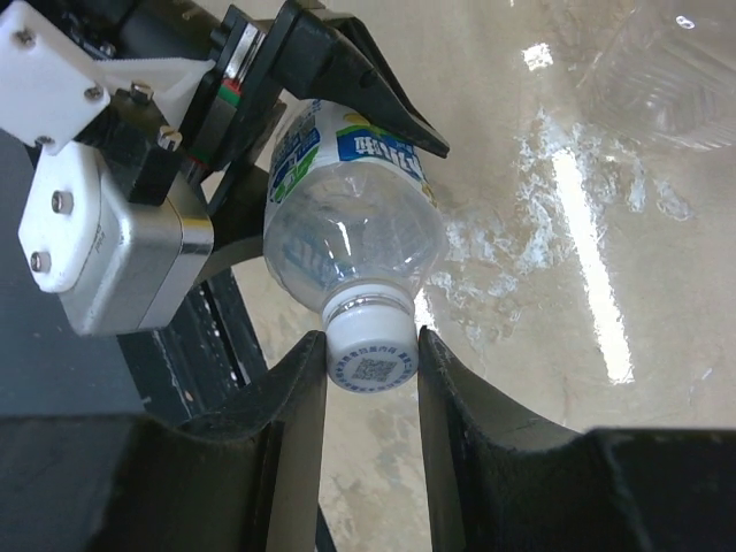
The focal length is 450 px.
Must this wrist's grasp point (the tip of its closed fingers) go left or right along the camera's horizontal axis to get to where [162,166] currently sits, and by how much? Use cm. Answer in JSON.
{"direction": "left", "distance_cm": 4.7}

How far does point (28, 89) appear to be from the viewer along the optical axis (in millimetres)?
82

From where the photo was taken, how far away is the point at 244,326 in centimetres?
39.9

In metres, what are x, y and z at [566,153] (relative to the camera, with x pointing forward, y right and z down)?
(0.296, 0.124, -0.085)

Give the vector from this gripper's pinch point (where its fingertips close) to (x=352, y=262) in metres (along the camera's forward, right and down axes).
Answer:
(0.006, -0.007, -0.025)

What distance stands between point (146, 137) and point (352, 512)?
392mm

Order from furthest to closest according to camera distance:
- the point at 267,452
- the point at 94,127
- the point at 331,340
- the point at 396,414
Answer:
the point at 396,414, the point at 331,340, the point at 94,127, the point at 267,452

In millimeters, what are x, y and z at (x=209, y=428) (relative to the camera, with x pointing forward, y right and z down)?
(70, -26, 23)

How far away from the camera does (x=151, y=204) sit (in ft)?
0.35

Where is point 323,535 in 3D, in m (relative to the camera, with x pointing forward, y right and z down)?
(0.422, -0.050, 0.237)

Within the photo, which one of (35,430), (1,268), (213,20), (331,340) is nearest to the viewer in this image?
(35,430)

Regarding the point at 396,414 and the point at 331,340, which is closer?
the point at 331,340

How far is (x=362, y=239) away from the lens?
15.8cm

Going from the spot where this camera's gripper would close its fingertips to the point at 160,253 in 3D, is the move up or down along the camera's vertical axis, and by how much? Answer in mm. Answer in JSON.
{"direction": "up", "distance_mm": 25}

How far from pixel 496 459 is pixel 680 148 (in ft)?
0.99

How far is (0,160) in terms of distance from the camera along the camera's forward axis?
43.2 cm

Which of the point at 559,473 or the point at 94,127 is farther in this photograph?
the point at 94,127

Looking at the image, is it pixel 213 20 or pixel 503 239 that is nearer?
pixel 213 20

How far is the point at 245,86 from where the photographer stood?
142mm

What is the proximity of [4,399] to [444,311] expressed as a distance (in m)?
0.51

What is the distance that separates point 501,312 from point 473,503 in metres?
0.28

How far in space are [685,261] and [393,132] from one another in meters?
0.22

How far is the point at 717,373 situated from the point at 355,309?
0.29m

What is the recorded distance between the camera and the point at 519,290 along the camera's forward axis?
12.72 inches

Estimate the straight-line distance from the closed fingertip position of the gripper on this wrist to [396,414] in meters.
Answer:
0.24

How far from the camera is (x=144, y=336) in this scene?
16.62 inches

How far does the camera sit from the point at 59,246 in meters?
0.11
